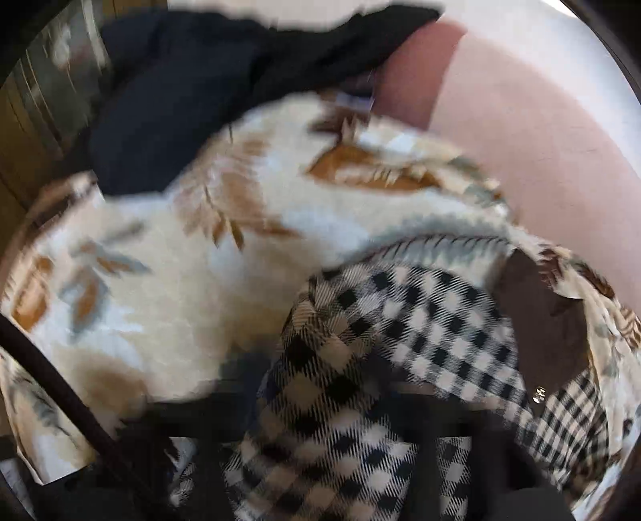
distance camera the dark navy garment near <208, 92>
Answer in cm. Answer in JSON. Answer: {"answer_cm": 18}
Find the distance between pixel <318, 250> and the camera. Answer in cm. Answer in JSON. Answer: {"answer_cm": 21}
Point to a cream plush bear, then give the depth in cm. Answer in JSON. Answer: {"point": null, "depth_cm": null}
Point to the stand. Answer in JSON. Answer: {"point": null}
